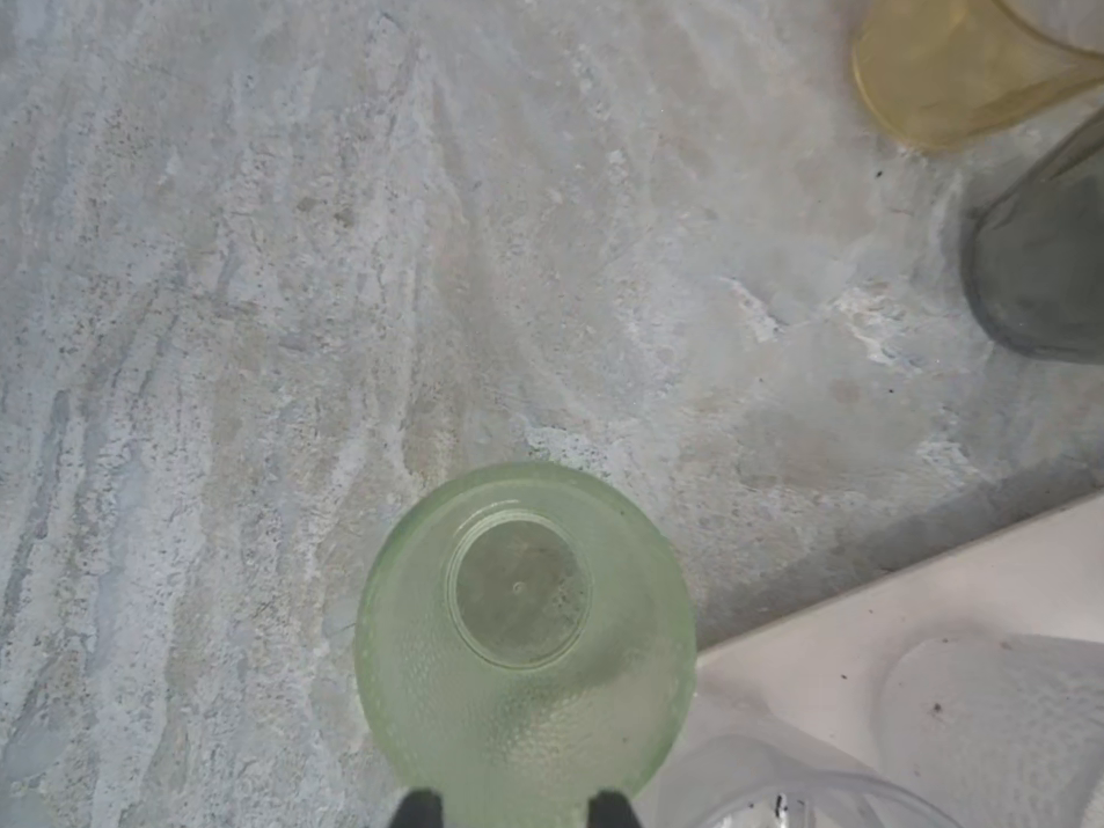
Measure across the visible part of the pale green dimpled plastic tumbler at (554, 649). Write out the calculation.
Actual size ≈ 7.3 cm
Endpoints: (356, 649), (694, 649)
Size in the image = 694 − 356 = 338 px
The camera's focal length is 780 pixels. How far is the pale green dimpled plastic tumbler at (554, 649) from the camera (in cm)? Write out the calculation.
Depth = focal length × actual size ÷ size in the image = 780 × 7.3 ÷ 338 = 16.8 cm
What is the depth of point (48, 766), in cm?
24.1
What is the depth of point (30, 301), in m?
0.254
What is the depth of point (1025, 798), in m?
0.158
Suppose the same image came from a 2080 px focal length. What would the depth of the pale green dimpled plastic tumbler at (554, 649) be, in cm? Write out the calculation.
Depth = focal length × actual size ÷ size in the image = 2080 × 7.3 ÷ 338 = 44.9 cm
